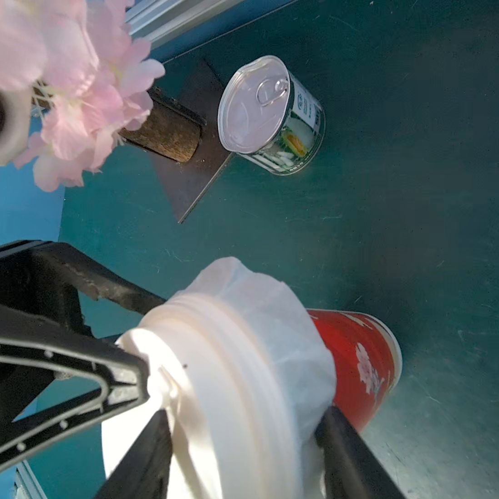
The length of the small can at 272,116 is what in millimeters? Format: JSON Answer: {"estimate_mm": 96}
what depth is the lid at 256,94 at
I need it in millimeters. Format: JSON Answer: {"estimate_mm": 256}
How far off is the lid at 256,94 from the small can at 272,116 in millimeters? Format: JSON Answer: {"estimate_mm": 29}
